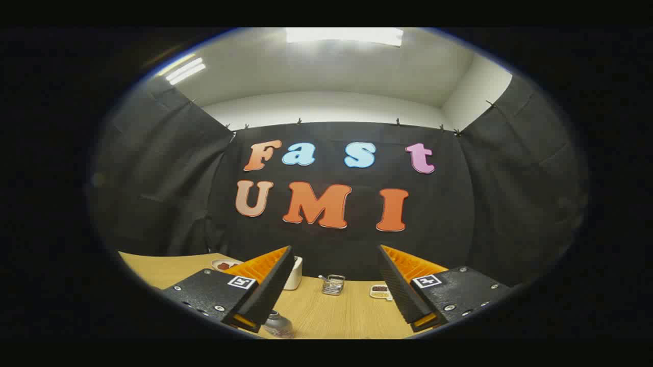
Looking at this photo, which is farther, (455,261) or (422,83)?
(422,83)

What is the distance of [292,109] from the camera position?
60.53 inches

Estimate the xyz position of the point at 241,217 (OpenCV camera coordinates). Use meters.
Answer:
(-0.599, 0.206, 0.982)

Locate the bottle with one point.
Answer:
(278, 324)

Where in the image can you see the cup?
(294, 273)

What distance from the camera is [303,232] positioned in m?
0.902

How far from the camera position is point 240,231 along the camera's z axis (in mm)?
957

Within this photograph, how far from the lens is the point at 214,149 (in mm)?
1008

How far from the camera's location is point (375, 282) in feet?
2.346

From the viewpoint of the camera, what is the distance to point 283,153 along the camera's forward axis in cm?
105.2

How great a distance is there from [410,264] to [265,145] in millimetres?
1208

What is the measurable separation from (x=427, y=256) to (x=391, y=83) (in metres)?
2.085

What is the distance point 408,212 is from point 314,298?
0.693 metres

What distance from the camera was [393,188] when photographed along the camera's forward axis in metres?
0.900

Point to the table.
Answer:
(352,315)

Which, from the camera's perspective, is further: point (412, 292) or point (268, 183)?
point (268, 183)

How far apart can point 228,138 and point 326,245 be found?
1.220m

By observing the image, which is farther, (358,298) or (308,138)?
(308,138)

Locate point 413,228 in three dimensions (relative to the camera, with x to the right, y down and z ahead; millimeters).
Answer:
(459, 245, 828)

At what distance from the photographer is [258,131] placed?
1.141m
